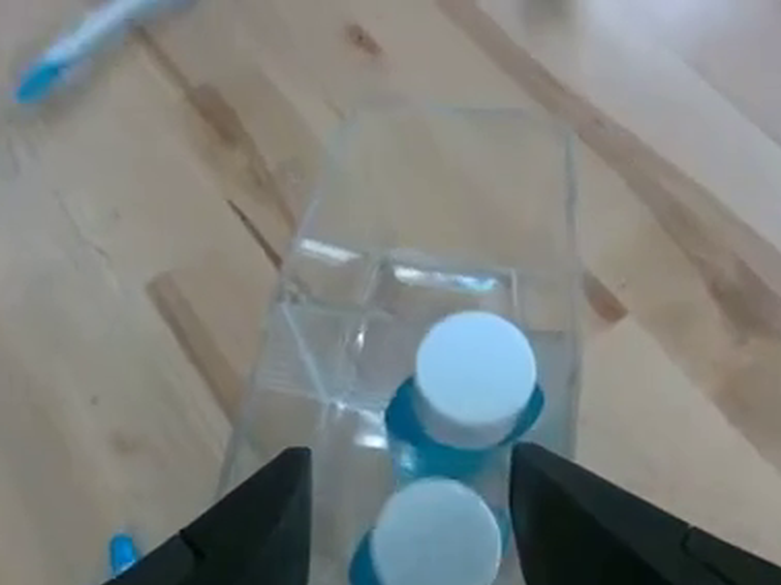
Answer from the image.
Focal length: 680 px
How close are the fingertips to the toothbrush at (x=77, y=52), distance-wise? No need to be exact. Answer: 25 cm.
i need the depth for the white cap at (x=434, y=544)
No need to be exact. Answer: 12 cm.
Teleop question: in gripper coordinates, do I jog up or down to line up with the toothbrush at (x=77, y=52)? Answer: Up.
